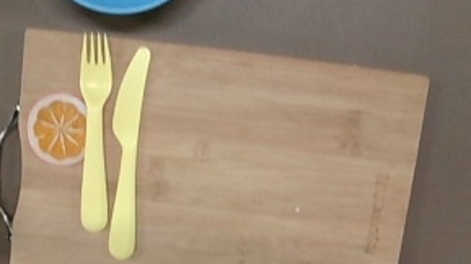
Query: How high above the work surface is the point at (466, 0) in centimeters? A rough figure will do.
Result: Roughly 0 cm.
